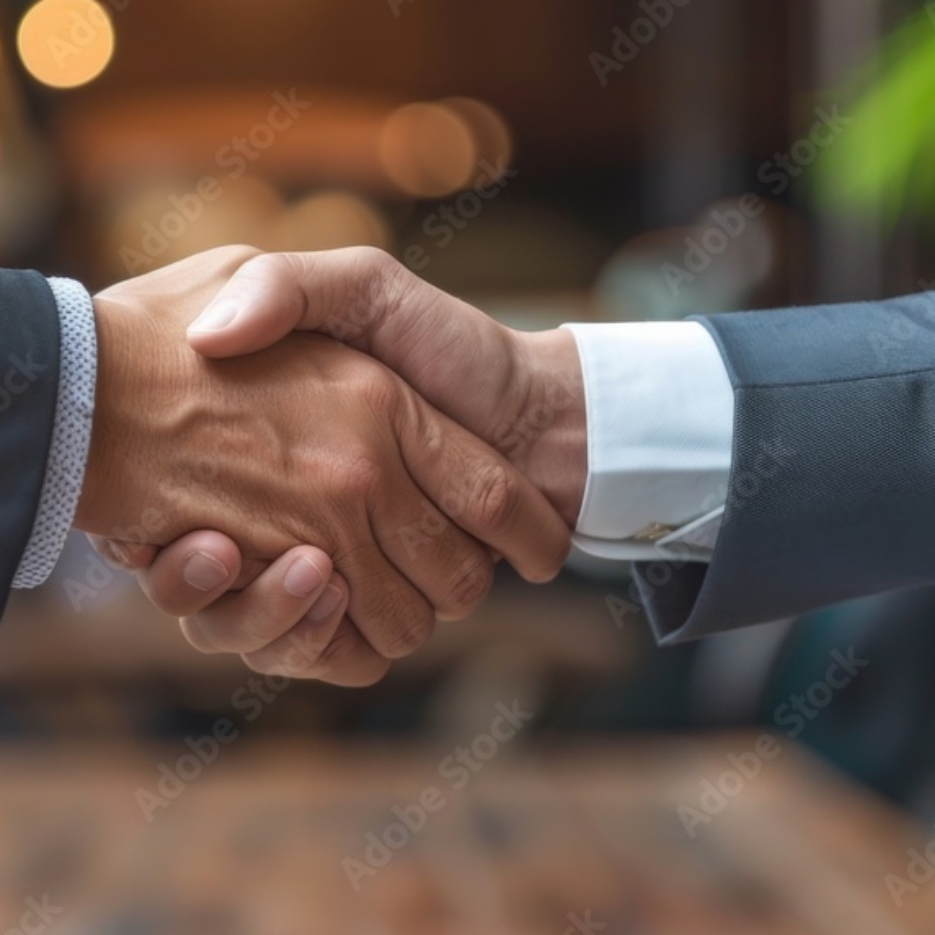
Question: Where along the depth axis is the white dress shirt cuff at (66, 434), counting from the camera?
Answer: around 26.3 inches

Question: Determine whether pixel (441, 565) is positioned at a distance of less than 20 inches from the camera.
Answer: no

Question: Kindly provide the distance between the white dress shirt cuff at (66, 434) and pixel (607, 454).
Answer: around 7.1 inches

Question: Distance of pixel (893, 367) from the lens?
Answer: around 26.9 inches

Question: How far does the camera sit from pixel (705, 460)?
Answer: around 28.1 inches

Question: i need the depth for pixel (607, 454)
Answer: around 28.7 inches

